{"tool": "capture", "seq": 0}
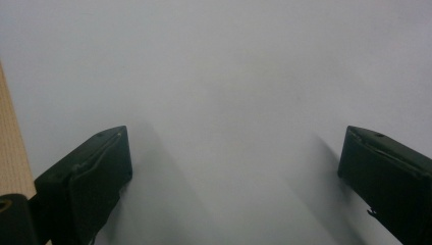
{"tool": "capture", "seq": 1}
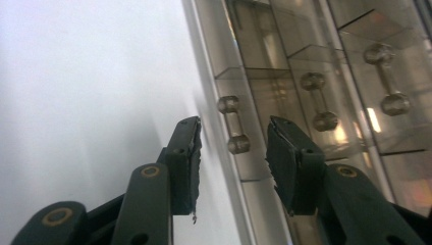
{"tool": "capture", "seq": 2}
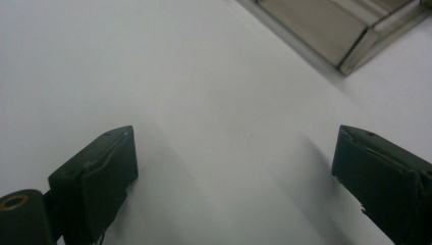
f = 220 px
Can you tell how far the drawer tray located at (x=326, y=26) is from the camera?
Approx. 0.121 m.

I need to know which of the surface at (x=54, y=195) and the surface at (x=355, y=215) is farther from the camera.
The surface at (x=355, y=215).

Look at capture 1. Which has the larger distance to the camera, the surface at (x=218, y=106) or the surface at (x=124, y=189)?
The surface at (x=218, y=106).

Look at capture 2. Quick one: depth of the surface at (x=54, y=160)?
Approx. 0.106 m.

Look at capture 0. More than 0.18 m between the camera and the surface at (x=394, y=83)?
Nope.

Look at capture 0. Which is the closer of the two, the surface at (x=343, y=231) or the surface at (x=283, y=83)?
The surface at (x=343, y=231).

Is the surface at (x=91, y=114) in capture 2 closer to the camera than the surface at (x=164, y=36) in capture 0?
Yep.

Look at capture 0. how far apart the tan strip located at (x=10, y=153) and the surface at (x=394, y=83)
Approx. 0.205 m.

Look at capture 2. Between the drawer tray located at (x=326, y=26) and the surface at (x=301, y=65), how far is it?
Approx. 0.024 m.

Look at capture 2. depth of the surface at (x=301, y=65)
Approx. 0.132 m.

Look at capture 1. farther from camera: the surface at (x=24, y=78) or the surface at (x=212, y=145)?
The surface at (x=212, y=145).

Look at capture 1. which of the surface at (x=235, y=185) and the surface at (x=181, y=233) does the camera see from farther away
The surface at (x=235, y=185).

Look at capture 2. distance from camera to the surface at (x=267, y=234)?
Approx. 0.097 m.

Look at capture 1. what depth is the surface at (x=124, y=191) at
Approx. 0.112 m.

